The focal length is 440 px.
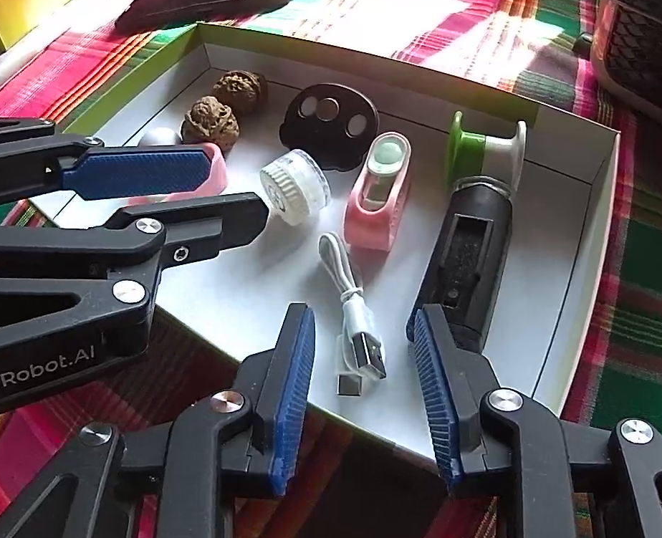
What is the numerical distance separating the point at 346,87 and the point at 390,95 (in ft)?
0.080

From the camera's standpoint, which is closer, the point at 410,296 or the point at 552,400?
the point at 552,400

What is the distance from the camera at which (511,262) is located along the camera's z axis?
0.537ft

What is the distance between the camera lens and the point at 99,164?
13.0cm

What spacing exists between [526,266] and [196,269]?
13.4 cm

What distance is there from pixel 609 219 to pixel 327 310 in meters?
0.107

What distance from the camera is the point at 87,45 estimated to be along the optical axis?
1.021 feet

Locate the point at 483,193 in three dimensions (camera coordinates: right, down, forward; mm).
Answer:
(56, -27, 155)

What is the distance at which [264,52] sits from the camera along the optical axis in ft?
0.724

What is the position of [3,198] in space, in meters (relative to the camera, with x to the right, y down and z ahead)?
(-0.109, -0.019, 0.115)

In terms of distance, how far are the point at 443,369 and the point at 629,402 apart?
0.096m

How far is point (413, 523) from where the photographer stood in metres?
0.124

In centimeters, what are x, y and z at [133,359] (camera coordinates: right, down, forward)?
(-4.3, 2.1, 8.9)

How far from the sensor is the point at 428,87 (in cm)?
18.6

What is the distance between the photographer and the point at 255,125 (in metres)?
0.219

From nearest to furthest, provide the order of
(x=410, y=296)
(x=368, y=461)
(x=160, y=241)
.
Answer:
(x=160, y=241)
(x=368, y=461)
(x=410, y=296)

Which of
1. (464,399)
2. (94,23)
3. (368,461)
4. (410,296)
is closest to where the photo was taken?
(464,399)

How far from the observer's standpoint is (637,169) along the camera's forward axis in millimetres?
180

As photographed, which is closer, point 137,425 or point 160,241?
point 160,241

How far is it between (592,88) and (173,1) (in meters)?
0.331

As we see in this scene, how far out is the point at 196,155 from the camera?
157 millimetres

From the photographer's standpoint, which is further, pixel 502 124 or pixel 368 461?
pixel 502 124

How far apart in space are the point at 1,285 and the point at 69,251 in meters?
0.021
